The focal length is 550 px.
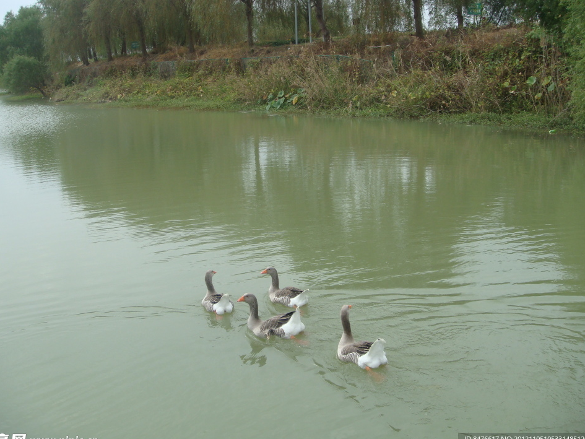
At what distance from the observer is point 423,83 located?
21.4 metres

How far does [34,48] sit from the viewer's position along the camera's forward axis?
51.4 meters

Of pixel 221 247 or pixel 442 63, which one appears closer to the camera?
pixel 221 247

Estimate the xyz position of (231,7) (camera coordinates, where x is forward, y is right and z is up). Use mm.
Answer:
(32596, -3621, 12668)

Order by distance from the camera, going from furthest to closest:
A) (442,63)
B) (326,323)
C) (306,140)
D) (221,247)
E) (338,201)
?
(442,63), (306,140), (338,201), (221,247), (326,323)

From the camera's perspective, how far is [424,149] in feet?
49.4

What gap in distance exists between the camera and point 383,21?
2567cm

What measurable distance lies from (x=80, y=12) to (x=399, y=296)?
43.9 metres

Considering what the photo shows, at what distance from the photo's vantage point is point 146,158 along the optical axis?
15.6m

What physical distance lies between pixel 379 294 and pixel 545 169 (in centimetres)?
779

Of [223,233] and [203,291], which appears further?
[223,233]

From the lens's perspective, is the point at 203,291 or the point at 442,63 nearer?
the point at 203,291

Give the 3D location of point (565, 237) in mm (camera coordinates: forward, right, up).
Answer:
(8033, 3959, -260)

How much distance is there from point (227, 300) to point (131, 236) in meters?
3.26

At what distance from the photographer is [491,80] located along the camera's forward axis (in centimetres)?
1954

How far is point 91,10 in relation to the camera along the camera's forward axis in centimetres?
3916

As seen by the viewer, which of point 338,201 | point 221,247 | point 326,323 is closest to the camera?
point 326,323

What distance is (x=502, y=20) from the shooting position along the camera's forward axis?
84.3ft

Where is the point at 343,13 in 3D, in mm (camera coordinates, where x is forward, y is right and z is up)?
(33294, 3081, 12522)

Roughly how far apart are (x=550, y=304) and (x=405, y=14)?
22967mm

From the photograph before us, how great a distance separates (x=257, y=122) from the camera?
22798 mm

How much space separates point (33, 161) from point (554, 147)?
14.8 m

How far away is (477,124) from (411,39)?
9.14 m
